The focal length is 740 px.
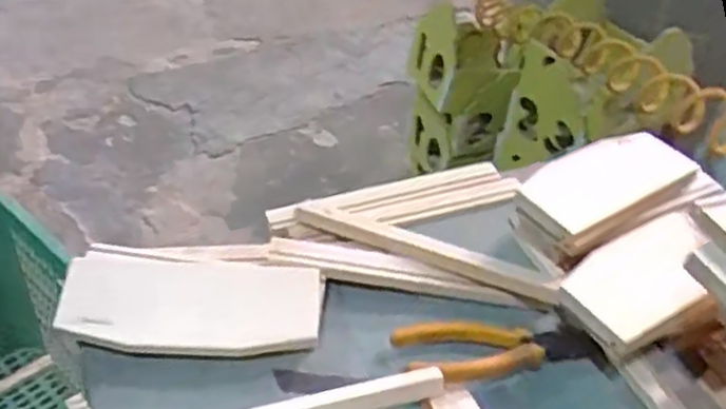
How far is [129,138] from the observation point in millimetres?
1479

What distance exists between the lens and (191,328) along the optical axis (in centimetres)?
52.4

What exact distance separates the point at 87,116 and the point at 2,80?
25.1 cm

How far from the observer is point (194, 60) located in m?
1.675

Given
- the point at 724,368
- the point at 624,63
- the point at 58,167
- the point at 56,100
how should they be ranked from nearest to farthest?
the point at 724,368
the point at 624,63
the point at 58,167
the point at 56,100

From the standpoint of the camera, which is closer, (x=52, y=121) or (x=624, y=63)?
(x=624, y=63)

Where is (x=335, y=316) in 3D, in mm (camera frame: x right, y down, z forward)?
(-21, 85, 562)

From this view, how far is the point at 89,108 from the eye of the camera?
153.2cm

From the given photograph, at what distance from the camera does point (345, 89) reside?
5.247ft

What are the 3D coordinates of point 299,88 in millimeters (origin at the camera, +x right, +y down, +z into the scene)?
(-135, -246, 1572)

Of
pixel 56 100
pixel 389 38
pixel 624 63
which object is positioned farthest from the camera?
pixel 389 38

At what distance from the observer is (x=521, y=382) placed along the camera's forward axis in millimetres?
539

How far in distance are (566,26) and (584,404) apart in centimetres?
63.9

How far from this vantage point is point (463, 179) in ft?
2.268

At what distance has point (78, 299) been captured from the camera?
0.513 metres

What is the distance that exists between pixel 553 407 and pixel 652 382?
2.92 inches

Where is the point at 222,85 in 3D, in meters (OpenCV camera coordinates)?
(-0.289, -0.243, 1.524)

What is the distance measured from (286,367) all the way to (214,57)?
127.0cm

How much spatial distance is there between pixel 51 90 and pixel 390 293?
1239 mm

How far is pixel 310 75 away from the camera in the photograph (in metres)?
1.732

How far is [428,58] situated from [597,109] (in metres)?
0.323

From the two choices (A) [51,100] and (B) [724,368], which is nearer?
(B) [724,368]
